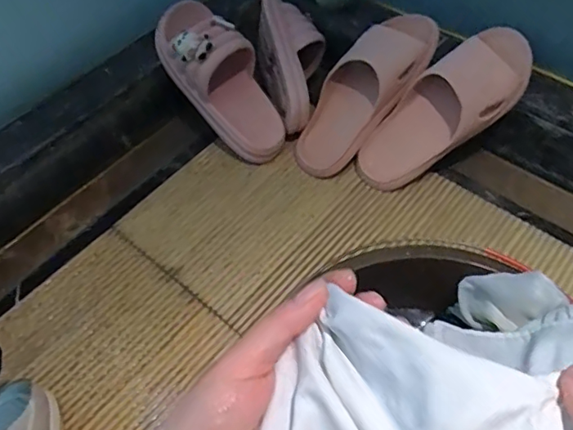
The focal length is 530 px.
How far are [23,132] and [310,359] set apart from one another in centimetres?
56.6

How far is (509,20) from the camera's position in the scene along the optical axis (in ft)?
2.540

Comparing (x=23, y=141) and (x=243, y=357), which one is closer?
(x=243, y=357)

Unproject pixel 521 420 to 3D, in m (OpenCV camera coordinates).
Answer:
(0.084, 0.074, 0.193)

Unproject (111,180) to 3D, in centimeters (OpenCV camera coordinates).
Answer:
(-25.7, -5.1, 76.2)

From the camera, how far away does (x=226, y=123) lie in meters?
0.746

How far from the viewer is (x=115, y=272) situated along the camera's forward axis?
2.121 feet

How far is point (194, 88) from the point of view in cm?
72.0

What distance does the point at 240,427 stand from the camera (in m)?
0.234

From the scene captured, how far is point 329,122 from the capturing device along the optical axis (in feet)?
2.409

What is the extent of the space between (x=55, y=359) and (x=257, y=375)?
0.431m

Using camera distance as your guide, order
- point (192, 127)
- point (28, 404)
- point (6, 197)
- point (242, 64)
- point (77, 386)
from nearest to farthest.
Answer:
point (28, 404)
point (77, 386)
point (6, 197)
point (242, 64)
point (192, 127)

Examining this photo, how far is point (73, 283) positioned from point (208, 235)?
175 millimetres

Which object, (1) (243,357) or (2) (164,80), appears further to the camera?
(2) (164,80)

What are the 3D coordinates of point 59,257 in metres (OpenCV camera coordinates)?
(-0.294, 0.054, 0.670)

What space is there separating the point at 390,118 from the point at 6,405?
557 mm

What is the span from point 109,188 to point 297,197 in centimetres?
27.9

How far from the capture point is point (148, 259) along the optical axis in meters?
0.659

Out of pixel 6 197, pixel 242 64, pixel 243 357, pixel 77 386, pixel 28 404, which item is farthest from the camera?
pixel 242 64

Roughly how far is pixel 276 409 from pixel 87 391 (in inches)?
15.73

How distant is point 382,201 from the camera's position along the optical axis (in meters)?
0.707

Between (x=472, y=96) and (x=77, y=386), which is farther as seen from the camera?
(x=472, y=96)

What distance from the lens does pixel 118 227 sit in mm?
680
